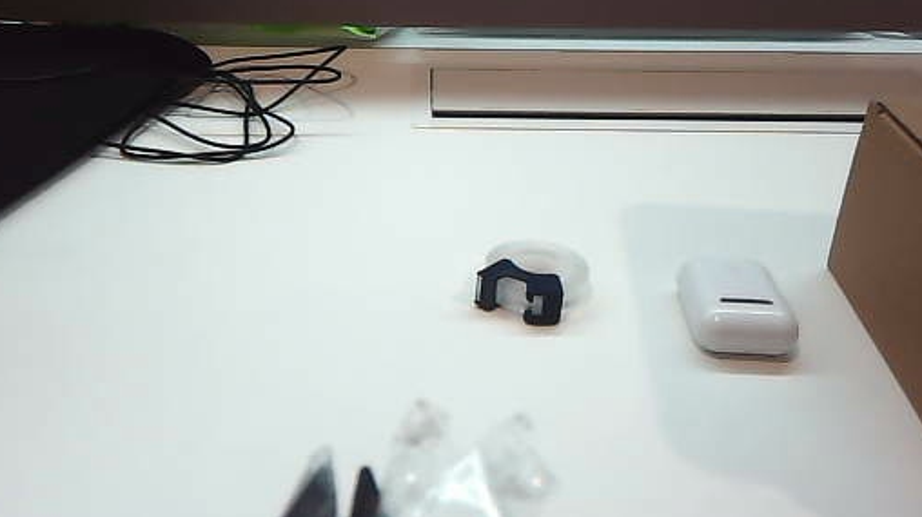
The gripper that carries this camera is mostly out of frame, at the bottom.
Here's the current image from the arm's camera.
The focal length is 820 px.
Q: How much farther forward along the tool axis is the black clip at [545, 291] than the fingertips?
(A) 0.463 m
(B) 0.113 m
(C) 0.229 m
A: C
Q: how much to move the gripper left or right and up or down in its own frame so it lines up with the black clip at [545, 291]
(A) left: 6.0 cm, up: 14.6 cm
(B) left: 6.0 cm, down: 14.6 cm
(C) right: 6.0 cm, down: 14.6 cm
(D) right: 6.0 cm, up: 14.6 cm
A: C
